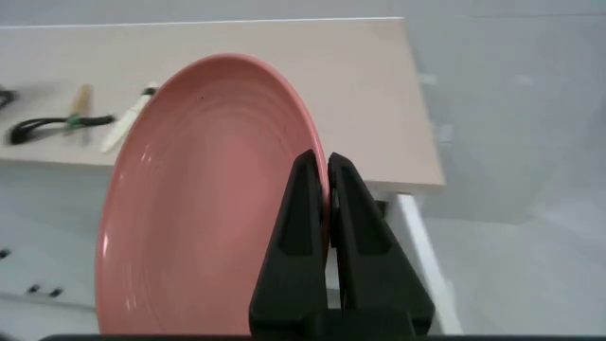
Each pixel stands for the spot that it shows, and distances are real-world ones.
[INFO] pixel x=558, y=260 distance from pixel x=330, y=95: 107.3 cm.
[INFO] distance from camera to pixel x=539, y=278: 100.9 cm.
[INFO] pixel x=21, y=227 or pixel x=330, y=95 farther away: Pixel x=21, y=227.
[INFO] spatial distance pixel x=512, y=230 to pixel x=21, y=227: 146.5 cm.
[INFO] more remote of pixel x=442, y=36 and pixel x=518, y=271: Pixel x=518, y=271.
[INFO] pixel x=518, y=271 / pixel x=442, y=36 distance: 81.6 cm.
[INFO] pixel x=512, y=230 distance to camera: 112.3 cm.
